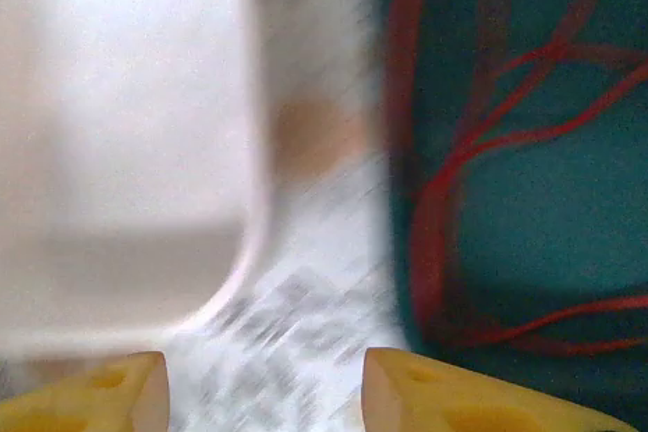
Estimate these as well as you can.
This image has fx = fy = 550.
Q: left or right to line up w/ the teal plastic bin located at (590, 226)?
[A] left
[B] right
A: B
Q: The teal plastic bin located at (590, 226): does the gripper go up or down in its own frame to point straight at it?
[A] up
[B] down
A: B
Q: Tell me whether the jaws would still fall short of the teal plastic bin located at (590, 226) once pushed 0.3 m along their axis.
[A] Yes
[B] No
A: B
